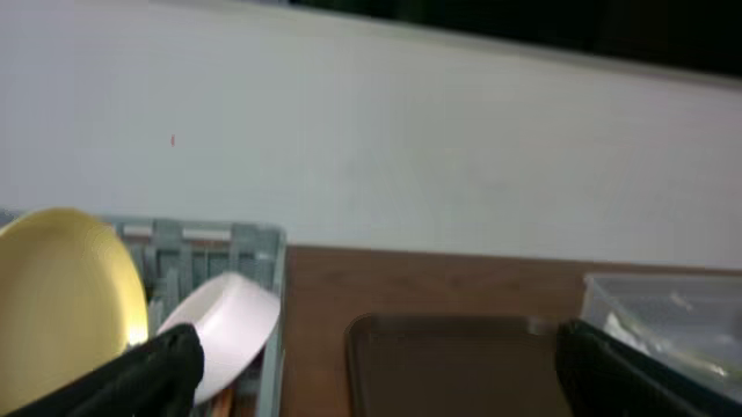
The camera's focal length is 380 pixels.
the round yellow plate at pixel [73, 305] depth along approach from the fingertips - 18.3 cm
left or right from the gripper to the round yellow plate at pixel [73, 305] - left
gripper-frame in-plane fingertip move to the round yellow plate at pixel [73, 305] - 26.1 cm to the left, 14.6 cm down
